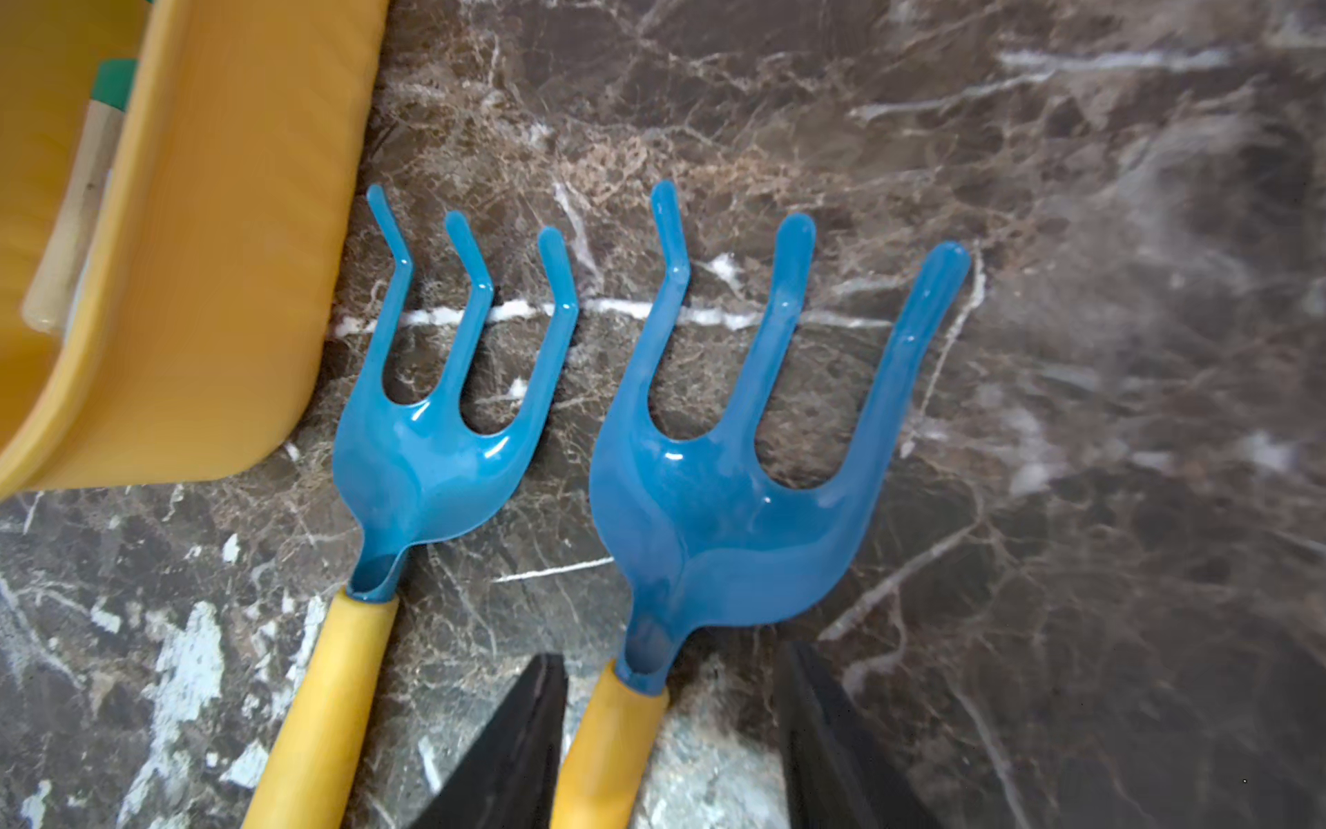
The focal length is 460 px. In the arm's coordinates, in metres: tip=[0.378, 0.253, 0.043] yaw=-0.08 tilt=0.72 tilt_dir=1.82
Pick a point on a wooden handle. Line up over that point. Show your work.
Wooden handle: at (301, 796)
Where the gripper would land: (707, 648)
Offset right in the picture ≈ -0.110 m
Offset up in the picture ≈ -0.039 m
Picture right, in the arm's axes = (cos(yaw), sin(yaw)) = (cos(-0.08), sin(-0.08)) = (0.997, -0.080)
Picture up, in the arm's axes = (-sin(yaw), cos(yaw)) = (0.080, 0.997)
Move = offset right × picture right + offset up × picture up = -0.110 × (0.997, -0.080) + (-0.039) × (0.080, 0.997) = (-0.113, -0.030) m
Goal = tip + move = (0.378, 0.253) + (-0.113, -0.030) = (0.265, 0.223) m
Length of the move = √((-0.113)² + (-0.030)²) = 0.117 m
Lined up before the move (within 0.02 m)? 0.117 ≥ 0.02, so no
